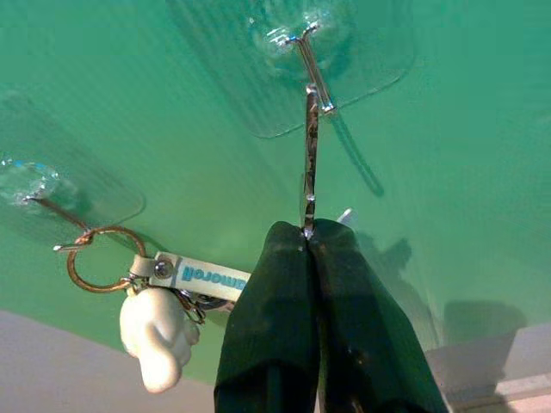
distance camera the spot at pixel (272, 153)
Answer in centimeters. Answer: 11.7 centimeters.
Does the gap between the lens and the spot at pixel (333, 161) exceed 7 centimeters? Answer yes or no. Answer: Yes.
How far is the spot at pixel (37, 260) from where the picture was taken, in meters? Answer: 0.150 meters.
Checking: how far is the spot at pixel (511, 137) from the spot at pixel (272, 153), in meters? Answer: 0.085 meters.
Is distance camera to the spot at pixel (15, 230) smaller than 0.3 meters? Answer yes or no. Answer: Yes.
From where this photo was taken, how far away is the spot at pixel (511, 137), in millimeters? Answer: 123 millimeters.
